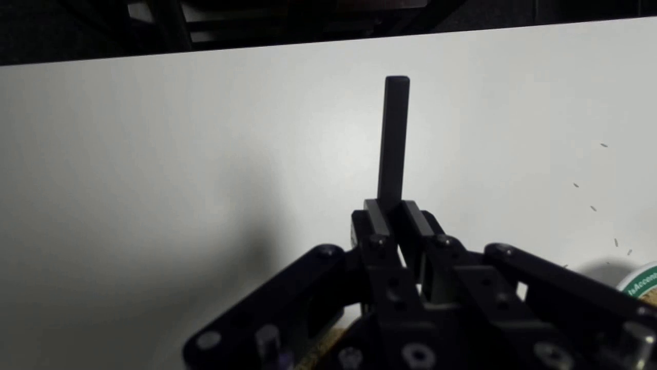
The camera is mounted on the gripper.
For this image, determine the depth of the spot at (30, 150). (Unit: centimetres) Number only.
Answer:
25.1
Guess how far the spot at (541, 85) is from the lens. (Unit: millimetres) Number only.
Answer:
354
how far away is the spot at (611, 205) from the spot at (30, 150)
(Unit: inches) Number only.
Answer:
19.7
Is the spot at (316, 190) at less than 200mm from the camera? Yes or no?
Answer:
No
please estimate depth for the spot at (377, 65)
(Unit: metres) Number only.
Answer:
0.313
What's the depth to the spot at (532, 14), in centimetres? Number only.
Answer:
129.9
